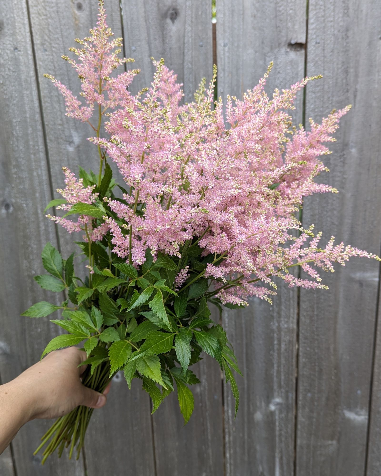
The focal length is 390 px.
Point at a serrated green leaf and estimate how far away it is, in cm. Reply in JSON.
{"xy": [233, 386], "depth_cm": 51.1}
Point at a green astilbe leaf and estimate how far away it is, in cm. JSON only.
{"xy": [184, 399], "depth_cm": 51.8}
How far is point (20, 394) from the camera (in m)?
0.60
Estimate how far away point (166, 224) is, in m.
0.46
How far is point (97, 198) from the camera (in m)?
0.53
